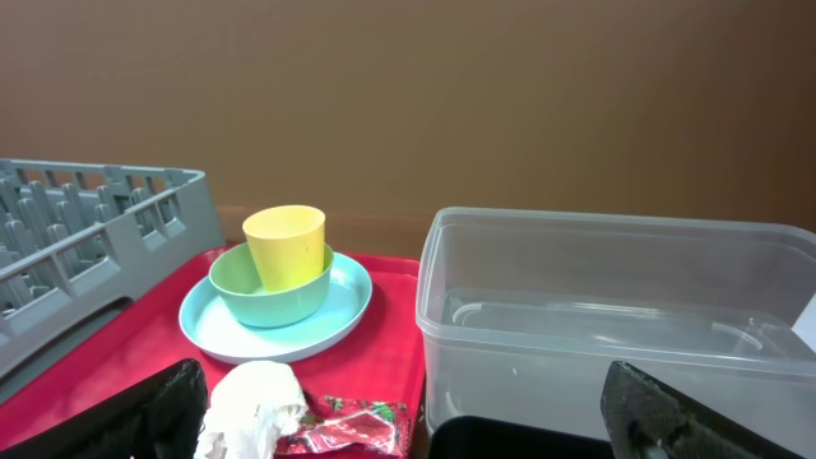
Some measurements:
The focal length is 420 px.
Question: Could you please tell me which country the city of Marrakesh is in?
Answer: Marrakesh is in Morocco.

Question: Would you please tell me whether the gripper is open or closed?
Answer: The gripper is open.

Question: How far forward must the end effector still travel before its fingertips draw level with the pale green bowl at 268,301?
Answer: About 22.5 centimetres, forward only.

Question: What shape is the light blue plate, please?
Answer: Round

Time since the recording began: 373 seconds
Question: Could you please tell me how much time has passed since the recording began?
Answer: 373 seconds have passed since the recording began.

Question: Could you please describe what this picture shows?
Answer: A yellow cup sits in a green bowl on a light blue plate on a red tray, with a grey rack to the left, a clear plastic container to the right, and a crumpled white item and a red patterned wrapper in front.

